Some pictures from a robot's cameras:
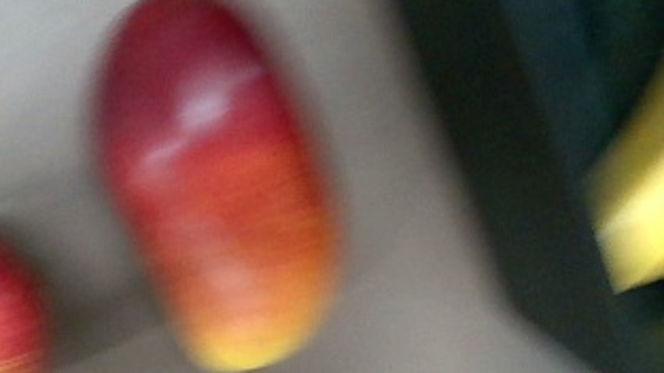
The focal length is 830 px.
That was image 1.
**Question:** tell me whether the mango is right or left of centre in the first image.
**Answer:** left

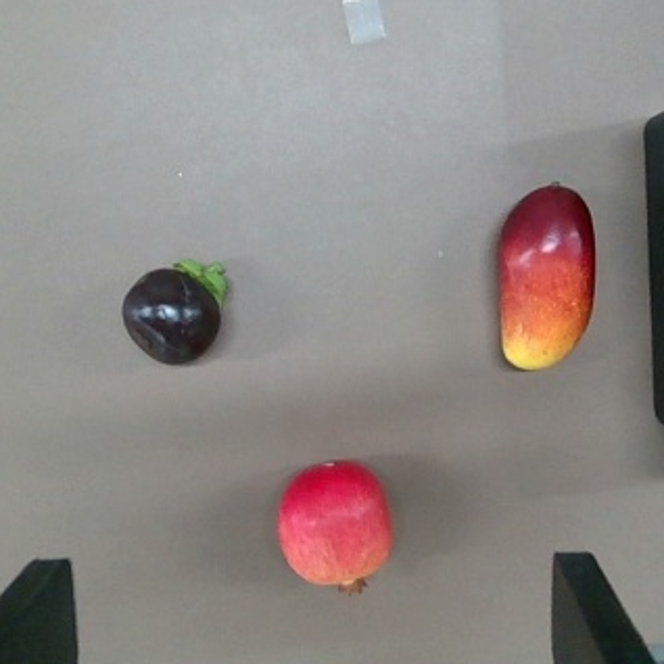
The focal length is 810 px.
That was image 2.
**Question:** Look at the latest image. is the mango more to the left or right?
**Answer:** right

